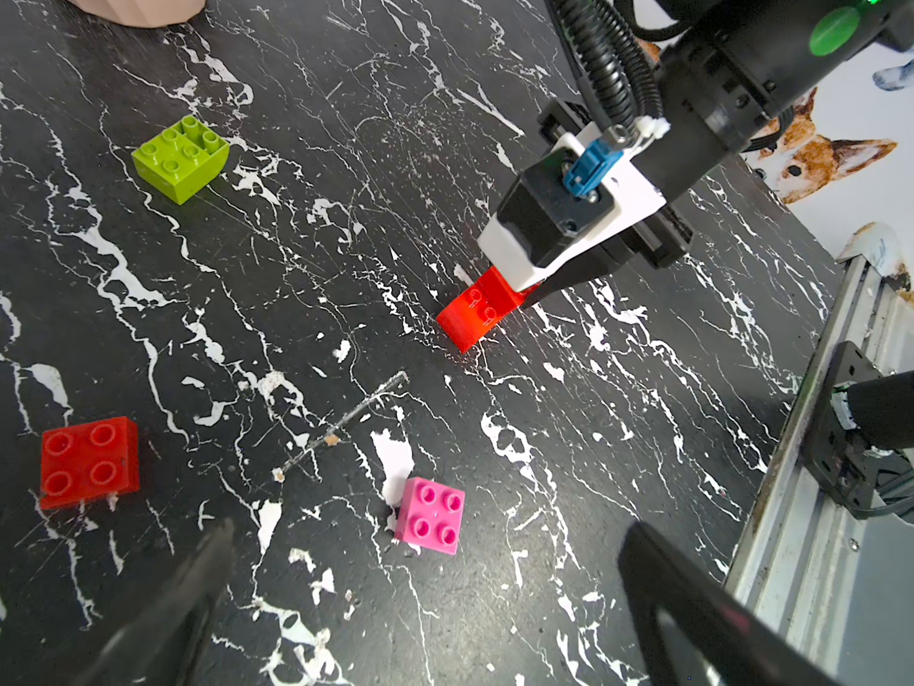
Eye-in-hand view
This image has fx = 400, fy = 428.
In the frame, which way do you look from the lime green brick seen at (x=178, y=158) to find the loose red brick seen at (x=88, y=461): down or up?
down

Judging by the image, which way, down or up, should the pink brick seen at (x=430, y=514) go to reach the lime green brick seen at (x=178, y=158)?
up

Should the loose red brick seen at (x=88, y=461) be moved right or left so that it lands in the horizontal middle of the photo?
right

So in this shot, is the pink brick seen at (x=430, y=514) right or left of the loose red brick seen at (x=88, y=461)?
right

Which way along the image's horizontal axis does the pink brick seen at (x=430, y=514) need to go to meet the lime green brick seen at (x=178, y=158)? Reply with left or right.
left

Is the lime green brick seen at (x=178, y=158) wider than a width of 1 inch? Reply YES or NO.
YES

